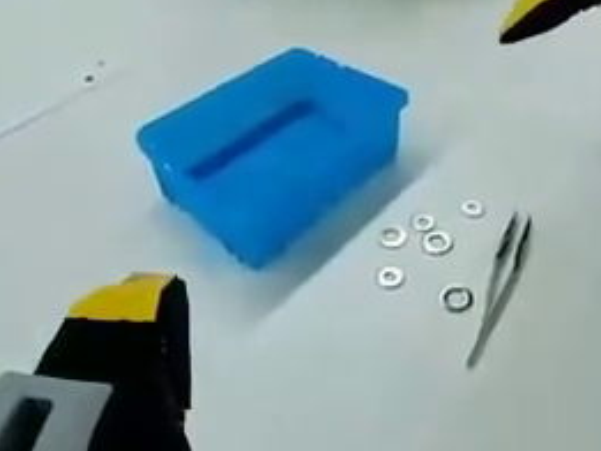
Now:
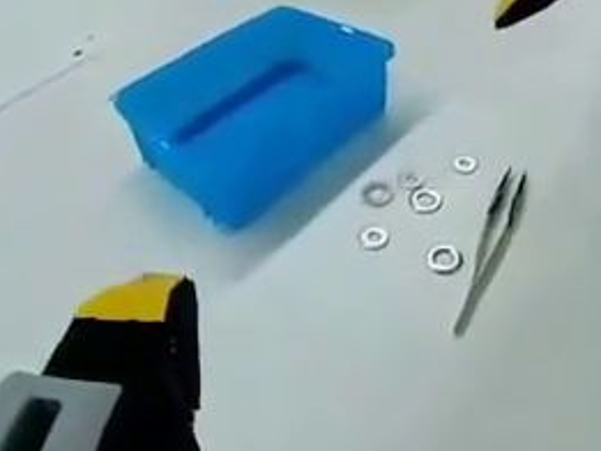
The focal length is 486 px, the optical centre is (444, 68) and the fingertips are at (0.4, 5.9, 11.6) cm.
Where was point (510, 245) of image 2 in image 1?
[517, 285]
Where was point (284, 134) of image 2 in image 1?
[300, 174]
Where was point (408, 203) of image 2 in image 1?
[420, 245]
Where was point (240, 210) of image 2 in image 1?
[260, 248]
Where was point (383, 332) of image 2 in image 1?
[400, 366]
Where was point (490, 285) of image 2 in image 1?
[499, 323]
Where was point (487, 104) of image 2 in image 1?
[493, 147]
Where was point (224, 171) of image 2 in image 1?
[243, 209]
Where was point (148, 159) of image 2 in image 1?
[168, 195]
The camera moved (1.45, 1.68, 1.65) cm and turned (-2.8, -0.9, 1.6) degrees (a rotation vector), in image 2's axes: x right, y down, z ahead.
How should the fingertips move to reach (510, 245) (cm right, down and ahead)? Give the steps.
Match in image 1: (517, 285)
Lens distortion: too large to triangulate
Depth by eye ≈ 25.5 cm
Right of the camera ≈ 3.6 cm
Down from the camera ≈ 9.8 cm
Offset = (right, down, depth) − fingertips = (3.6, 9.8, 25.5) − (0.4, 5.9, 11.6) = (3.2, 3.9, 13.9) cm
Between the fingers? no
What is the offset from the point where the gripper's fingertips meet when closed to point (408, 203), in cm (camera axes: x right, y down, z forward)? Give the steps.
Match in image 1: (420, 245)
Lens distortion: small
Corrected for the turn = (420, 245) rotated by (2.8, 0.9, -1.6) degrees = (433, 219)
Shift in x = 433 − 408 = 25 px
Pixels from centre = 433 − 444 = -11 px
Depth = (focal length × move right − pixels from centre × move ahead) ÷ shift = (486 × 1.45 − (-11) × 1.65) ÷ 25 = (704.7 − (-18.15)) ÷ 25 = 722.85 ÷ 25 = 28.9 cm
Right of the camera ≈ -2.2 cm
Down from the camera ≈ 8.3 cm
Offset = (right, down, depth) − fingertips = (-2.2, 8.3, 28.9) − (0.4, 5.9, 11.6) = (-2.6, 2.4, 17.3) cm
Between the fingers? no
